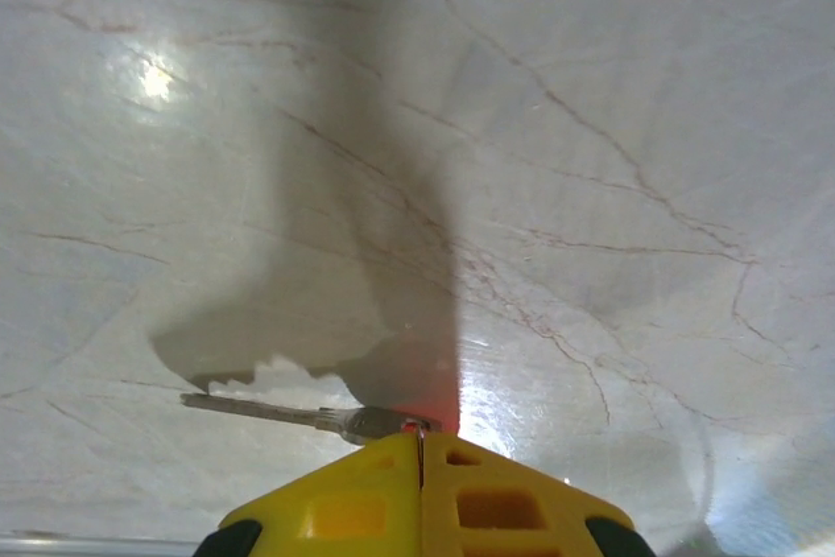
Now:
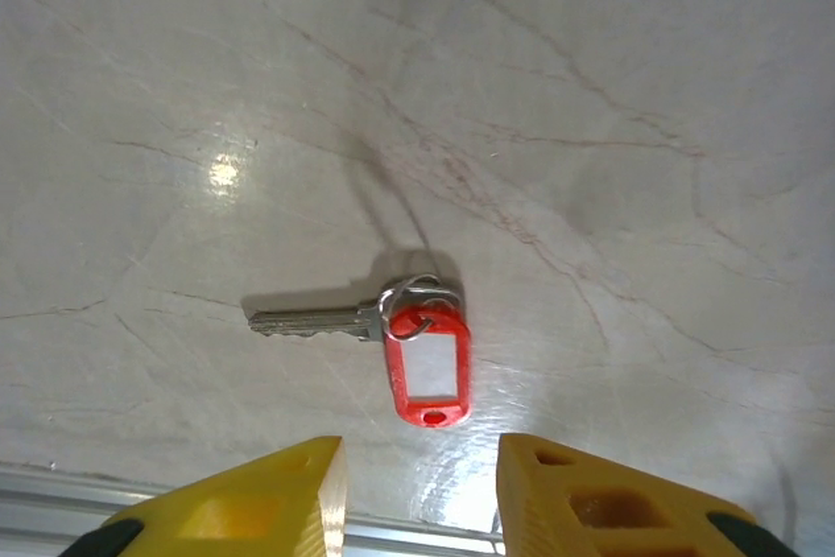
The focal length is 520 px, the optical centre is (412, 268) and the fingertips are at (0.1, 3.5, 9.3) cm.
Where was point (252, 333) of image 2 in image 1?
[219, 414]
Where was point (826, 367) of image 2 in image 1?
[814, 430]
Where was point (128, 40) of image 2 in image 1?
[50, 120]
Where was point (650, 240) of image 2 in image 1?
[678, 335]
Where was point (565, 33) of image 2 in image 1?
[639, 141]
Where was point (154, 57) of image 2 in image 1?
[91, 142]
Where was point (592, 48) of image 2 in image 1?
[667, 158]
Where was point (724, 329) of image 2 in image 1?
[728, 404]
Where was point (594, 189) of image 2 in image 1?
[631, 290]
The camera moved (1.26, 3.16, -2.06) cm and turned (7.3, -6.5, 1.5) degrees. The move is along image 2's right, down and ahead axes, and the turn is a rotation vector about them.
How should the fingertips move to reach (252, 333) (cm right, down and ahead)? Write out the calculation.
Same point in image 1: (219, 414)
Lens distortion: small
Corrected for the turn = (219, 414) rotated by (-7.3, 6.5, -1.5) degrees = (281, 486)
Disparity in y = 486 − 333 = 153 px
Pixels from centre = 486 − 268 = 218 px
Depth = (focal length × move down − pixels from centre × move ahead) / disparity = (520 × 3.16 − 218 × (-2.06)) / 153 = (1643.2 − (-449.08)) / 153 = 2092.28 / 153 = 13.7 cm
Right of the camera = (x − centre x) × depth / focal length = (252 − 412) × 13.7 / 520 = -4.2 cm
Down from the camera = (y − centre y) × depth / focal length = (333 − 268) × 13.7 / 520 = 1.7 cm
Offset = (right, down, depth) − fingertips = (-4.2, 1.7, 13.7) − (0.1, 3.5, 9.3) = (-4.3, -1.8, 4.4) cm
Between the fingers? no
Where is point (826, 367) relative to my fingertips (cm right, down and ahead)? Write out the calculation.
Same point in image 1: (814, 430)
Lens distortion: small
Corrected for the turn = (814, 430) rotated by (-7.3, 6.5, -1.5) degrees = (949, 515)
Disparity in y = 515 − 367 = 148 px
Pixels from centre = 515 − 268 = 247 px
Depth = (focal length × move down − pixels from centre × move ahead) / disparity = (520 × 3.16 − 247 × (-2.06)) / 148 = (1643.2 − (-508.82)) / 148 = 2152.02 / 148 = 14.5 cm
Right of the camera ≈ 11.7 cm
Down from the camera ≈ 2.8 cm
Offset = (right, down, depth) − fingertips = (11.7, 2.8, 14.5) − (0.1, 3.5, 9.3) = (11.6, -0.7, 5.2) cm
Between the fingers? no
